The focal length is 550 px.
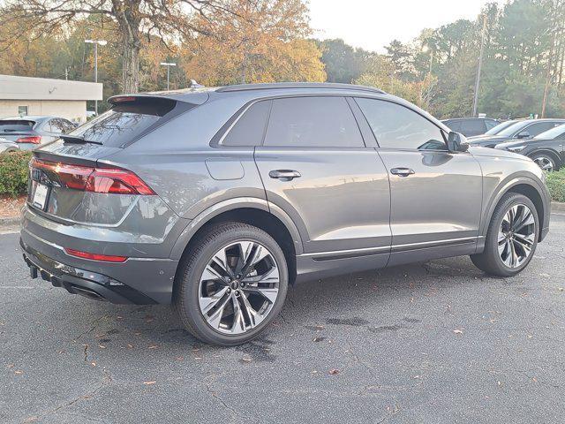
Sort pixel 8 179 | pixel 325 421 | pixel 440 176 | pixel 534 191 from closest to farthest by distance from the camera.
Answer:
pixel 325 421, pixel 440 176, pixel 534 191, pixel 8 179

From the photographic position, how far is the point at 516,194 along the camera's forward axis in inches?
205

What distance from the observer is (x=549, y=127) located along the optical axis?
1405cm

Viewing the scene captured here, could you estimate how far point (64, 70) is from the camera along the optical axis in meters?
65.6

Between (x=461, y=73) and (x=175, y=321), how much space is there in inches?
2469

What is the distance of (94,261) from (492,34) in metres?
69.3

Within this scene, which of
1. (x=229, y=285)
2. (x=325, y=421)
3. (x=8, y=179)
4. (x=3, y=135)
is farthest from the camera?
(x=3, y=135)

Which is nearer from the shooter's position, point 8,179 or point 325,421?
point 325,421

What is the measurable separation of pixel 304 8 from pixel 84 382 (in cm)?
3528

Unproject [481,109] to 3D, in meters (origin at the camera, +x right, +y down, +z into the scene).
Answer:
(21.26, -10.98, 58.22)

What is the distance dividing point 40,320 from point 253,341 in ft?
5.25

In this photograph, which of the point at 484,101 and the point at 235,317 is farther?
the point at 484,101

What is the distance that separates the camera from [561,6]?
178 ft

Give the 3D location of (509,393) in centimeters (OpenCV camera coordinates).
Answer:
(128, 102, 306)

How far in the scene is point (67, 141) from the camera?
366cm

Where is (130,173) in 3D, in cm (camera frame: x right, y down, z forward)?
(-89, -22, 318)

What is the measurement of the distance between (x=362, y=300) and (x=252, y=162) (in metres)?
1.68

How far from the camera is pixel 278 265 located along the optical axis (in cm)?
374

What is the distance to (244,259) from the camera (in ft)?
11.8

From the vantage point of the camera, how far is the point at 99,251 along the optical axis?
3174mm

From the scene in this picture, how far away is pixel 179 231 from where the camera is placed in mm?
3301

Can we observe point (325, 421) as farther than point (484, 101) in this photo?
No

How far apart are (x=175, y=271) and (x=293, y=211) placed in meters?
0.92
